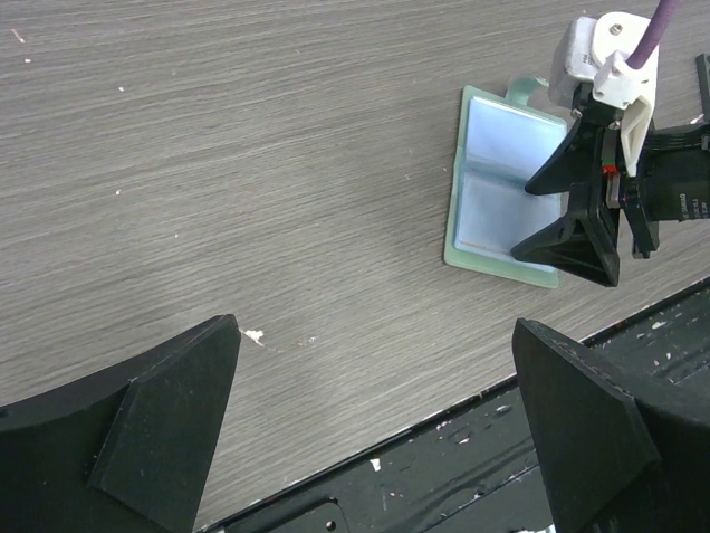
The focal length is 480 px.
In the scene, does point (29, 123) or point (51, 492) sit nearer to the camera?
point (51, 492)

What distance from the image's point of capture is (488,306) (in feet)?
1.230

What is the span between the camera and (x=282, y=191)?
34.8 cm

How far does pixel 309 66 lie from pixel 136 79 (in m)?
0.123

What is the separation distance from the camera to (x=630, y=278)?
1.377ft

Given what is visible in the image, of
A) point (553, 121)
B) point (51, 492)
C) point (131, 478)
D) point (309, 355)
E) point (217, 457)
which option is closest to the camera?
point (51, 492)

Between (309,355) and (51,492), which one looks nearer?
(51,492)

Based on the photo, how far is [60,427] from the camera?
0.070 metres

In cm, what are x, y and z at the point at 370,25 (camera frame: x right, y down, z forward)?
(1.3, -19.9, 39.5)

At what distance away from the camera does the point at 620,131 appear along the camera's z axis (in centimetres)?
25.4

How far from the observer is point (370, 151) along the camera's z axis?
14.68 inches

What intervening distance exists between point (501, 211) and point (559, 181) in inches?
1.96

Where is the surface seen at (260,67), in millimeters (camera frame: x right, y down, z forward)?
(-70, -148, 362)

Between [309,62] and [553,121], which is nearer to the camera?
[309,62]

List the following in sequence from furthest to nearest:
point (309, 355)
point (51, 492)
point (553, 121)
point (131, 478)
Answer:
point (553, 121)
point (309, 355)
point (131, 478)
point (51, 492)

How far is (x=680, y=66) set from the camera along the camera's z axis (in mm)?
493

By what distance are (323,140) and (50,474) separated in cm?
32.2

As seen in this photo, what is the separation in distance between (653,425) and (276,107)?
337 millimetres

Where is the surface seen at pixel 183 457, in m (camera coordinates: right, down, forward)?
(-0.039, 0.043, 0.111)

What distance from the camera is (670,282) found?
1.416ft

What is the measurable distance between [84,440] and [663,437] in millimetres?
87

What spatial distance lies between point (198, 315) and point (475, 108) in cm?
27.5

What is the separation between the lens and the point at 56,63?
12.76 inches
